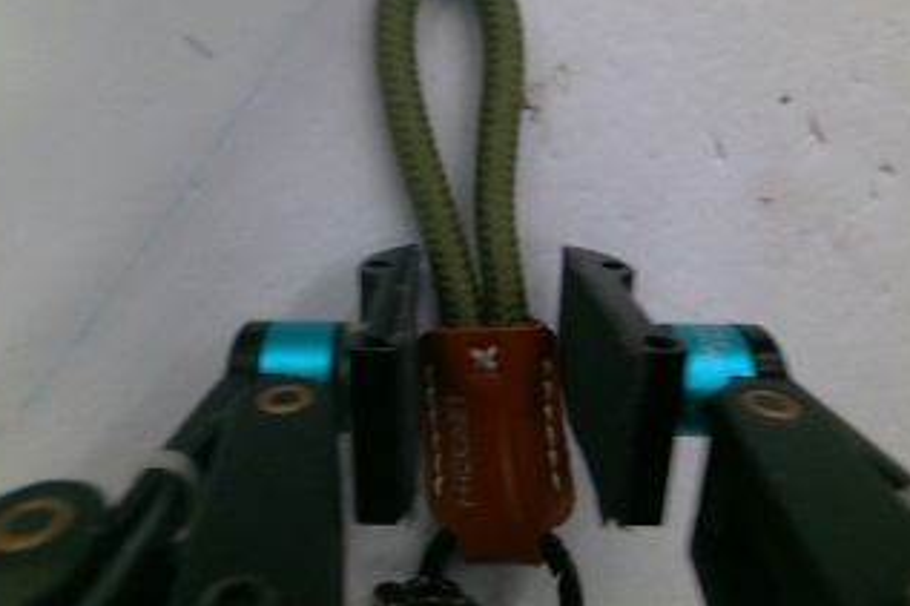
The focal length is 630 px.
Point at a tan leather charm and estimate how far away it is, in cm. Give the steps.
Pixel: (500, 486)
Opposite edges: (489, 328), (504, 561)
Span in pixels = √((504 − 489)² + (561 − 328)²) = 233 px
Physical span ≈ 3.7 cm
Distance from the camera = focal length × physical span ÷ span in pixels = 630 × 3.7 ÷ 233 = 10.0 cm
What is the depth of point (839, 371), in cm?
12.1
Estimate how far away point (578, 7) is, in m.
0.115
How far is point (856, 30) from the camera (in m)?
0.122
